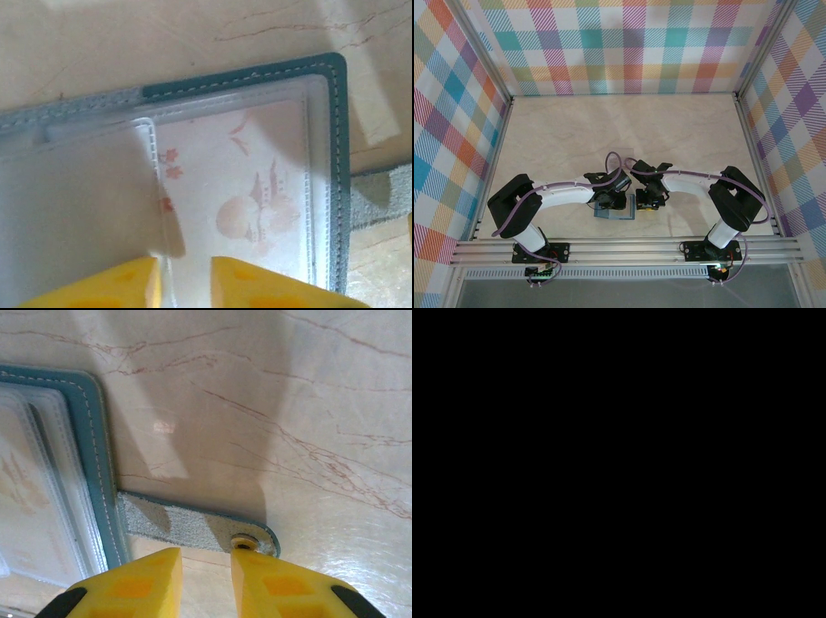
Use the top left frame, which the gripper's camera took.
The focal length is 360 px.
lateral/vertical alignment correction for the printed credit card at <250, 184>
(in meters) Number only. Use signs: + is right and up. 0.019, 0.015
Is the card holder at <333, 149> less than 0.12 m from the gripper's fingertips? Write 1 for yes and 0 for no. 1
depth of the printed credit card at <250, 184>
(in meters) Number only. 0.103
